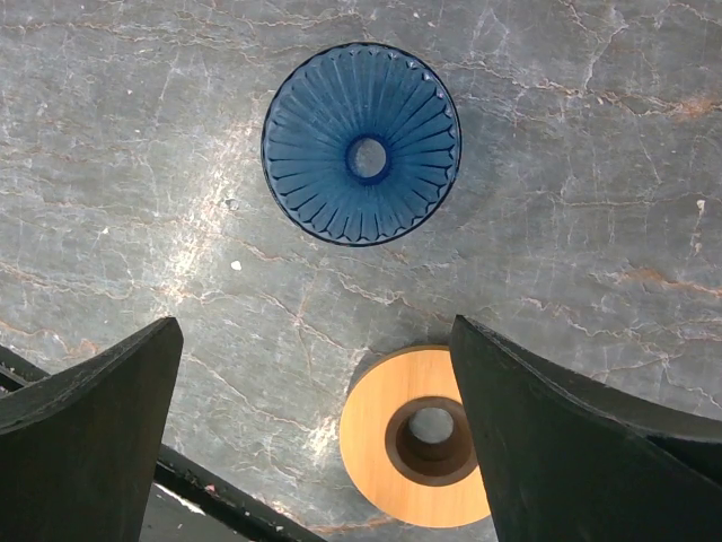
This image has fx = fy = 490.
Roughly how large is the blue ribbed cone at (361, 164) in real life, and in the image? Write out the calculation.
Real span ≈ 9.5 cm
Opposite edges: (361, 43), (361, 245)
Span in the image = 245 - 43 = 202 px
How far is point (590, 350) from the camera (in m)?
0.307
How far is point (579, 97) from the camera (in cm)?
28.5
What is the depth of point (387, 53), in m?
0.225
